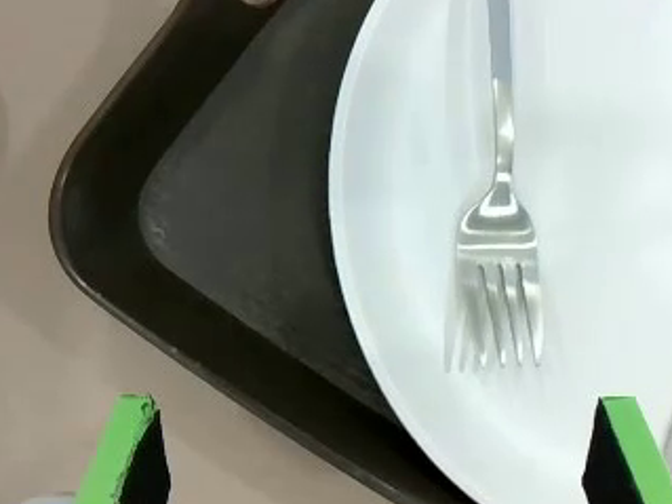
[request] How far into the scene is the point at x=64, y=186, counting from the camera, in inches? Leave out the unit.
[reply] 8.4
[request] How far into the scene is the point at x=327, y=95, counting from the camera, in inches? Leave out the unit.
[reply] 9.8
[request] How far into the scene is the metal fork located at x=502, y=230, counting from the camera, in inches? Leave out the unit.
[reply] 9.4
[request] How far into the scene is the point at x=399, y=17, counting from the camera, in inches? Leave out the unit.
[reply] 9.1
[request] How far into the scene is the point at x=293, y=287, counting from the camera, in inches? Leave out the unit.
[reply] 9.6
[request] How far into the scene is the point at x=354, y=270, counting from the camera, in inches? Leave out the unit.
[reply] 8.8
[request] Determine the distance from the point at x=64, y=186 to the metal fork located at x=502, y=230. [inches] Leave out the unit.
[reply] 5.3
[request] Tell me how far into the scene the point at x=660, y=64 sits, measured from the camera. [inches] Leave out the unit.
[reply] 9.8
